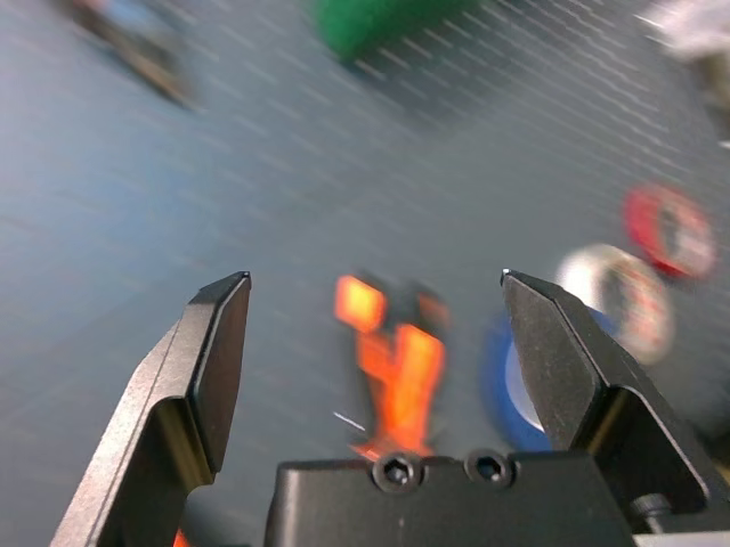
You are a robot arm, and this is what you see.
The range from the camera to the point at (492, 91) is 16 inches.
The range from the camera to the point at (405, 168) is 13 inches.
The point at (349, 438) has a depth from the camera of 10 inches.
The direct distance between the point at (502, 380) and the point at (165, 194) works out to 10 inches.
